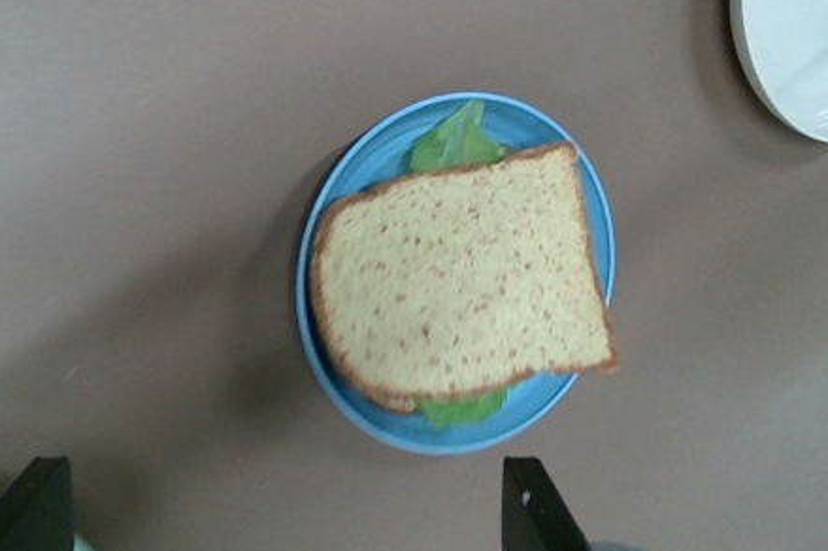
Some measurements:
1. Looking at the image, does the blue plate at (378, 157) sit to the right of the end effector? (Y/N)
Y.
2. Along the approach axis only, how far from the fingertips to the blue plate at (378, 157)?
Approx. 9 inches.
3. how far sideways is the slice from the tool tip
Right by 3 inches.
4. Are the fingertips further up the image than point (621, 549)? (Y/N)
Y.
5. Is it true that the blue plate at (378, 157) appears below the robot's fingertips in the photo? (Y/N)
N.
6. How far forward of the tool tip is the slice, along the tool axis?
Approx. 8 inches.
